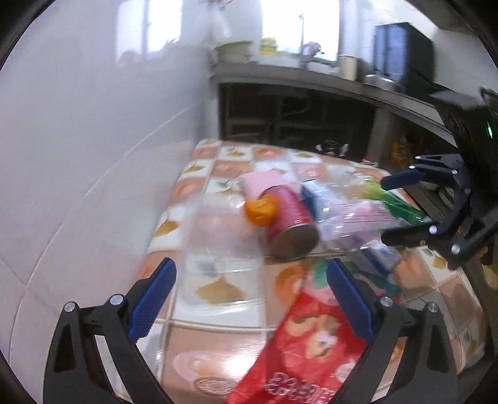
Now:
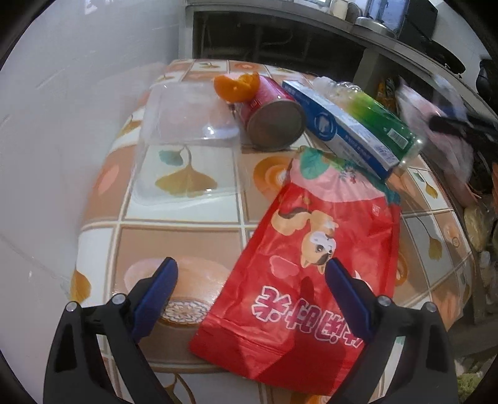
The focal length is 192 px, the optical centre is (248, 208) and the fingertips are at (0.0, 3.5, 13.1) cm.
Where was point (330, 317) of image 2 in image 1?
[325, 392]
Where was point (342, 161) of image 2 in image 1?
[349, 266]
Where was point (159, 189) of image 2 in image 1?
[198, 296]
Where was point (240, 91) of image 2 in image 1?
[263, 219]
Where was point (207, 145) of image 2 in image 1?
[236, 260]
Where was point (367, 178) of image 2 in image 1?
[370, 279]
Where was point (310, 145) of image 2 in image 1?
[324, 252]
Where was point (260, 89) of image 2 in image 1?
[280, 212]
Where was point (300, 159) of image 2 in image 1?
[313, 270]
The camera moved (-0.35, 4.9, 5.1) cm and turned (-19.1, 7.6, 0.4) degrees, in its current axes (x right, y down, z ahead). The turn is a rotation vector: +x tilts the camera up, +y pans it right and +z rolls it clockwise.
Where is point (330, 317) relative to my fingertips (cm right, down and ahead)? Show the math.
In image 1: (325, 392)
Lens distortion: too large to triangulate
Depth ≈ 11.1 cm
Right of the camera ≈ 5.8 cm
Down from the camera ≈ 7.7 cm
Offset = (right, down, depth) − fingertips = (5.8, 7.7, 11.1) − (0.0, 3.5, 13.1) = (5.8, 4.2, -2.0) cm
If I closed now, would that point be between the fingertips? no
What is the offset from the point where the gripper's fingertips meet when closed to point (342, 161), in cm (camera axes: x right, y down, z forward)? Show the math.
In image 1: (349, 266)
Lens distortion: too large to triangulate
Depth ≈ 18.5 cm
Right of the camera ≈ 10.1 cm
Down from the camera ≈ -5.2 cm
Offset = (right, down, depth) − fingertips = (10.1, -5.2, 18.5) − (0.0, 3.5, 13.1) = (10.1, -8.7, 5.4) cm
If I closed now, would that point be between the fingertips? no
